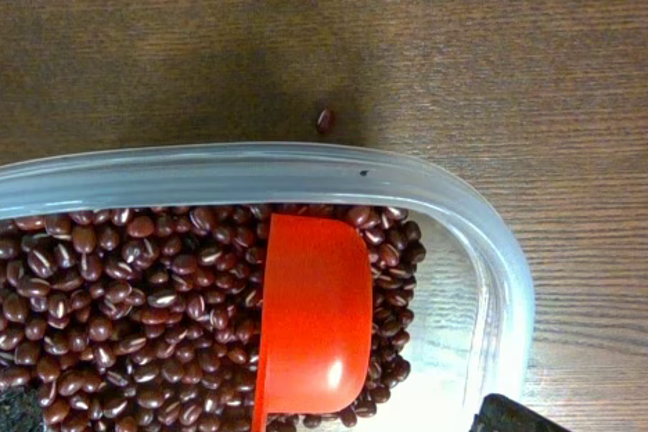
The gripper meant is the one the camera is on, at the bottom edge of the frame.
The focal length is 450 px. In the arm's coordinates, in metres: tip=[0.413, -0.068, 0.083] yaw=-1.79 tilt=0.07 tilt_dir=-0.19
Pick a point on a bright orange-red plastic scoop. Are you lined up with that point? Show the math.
Bright orange-red plastic scoop: at (317, 274)
Going straight down, the gripper lands at: (263, 364)
Error right in the picture ≈ 0.013 m
Error up in the picture ≈ 0.020 m
Picture right, in the arm's axes = (cos(yaw), sin(yaw)) = (cos(-1.79), sin(-1.79)) = (-0.217, -0.976)
Picture up, in the arm's axes = (-sin(yaw), cos(yaw)) = (0.976, -0.217)
Move = error right × picture right + error up × picture up = 0.013 × (-0.217, -0.976) + 0.020 × (0.976, -0.217) = (0.017, -0.017) m
Target = tip + move = (0.413, -0.068) + (0.017, -0.017) = (0.430, -0.085) m
Length of the move = √(0.017² + (-0.017)²) = 0.024 m
Lined up (within 0.02 m)? 0.024 ≥ 0.02, so no
